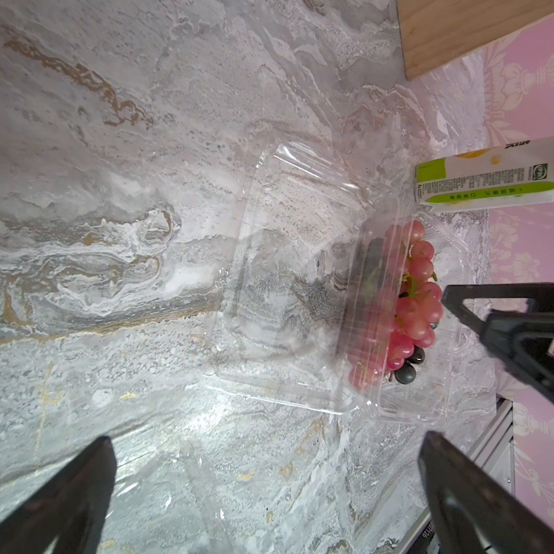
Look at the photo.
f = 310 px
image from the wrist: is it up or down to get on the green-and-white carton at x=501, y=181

Up.

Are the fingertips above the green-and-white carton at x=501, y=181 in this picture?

No.

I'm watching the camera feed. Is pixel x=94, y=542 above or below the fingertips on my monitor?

Below.

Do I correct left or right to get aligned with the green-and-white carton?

Right.

